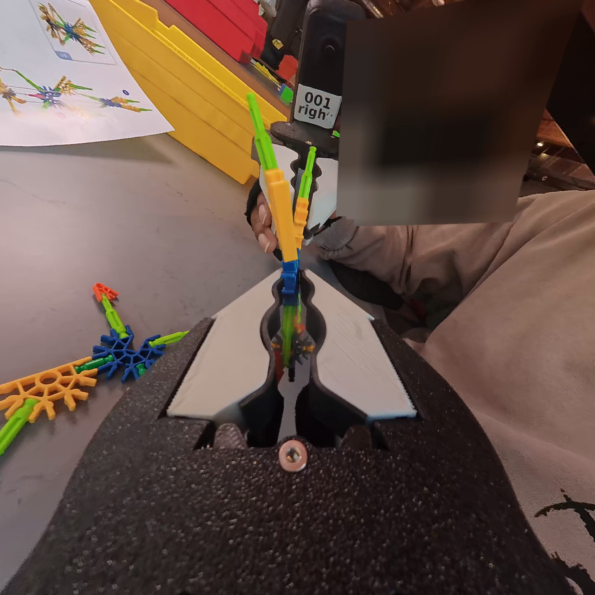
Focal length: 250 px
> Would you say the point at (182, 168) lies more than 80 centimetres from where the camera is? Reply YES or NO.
NO.
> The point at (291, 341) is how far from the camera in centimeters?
Approx. 13.8 centimetres.
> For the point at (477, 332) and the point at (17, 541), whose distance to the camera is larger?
The point at (477, 332).
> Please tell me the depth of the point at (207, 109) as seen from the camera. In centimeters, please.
Approx. 35.9 centimetres.
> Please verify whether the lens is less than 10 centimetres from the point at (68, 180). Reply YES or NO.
NO.
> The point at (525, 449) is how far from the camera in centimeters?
Approx. 20.4 centimetres.
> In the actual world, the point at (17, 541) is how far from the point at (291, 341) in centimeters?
Approx. 13.1 centimetres.
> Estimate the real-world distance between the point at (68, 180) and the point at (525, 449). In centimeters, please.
Approx. 45.0 centimetres.
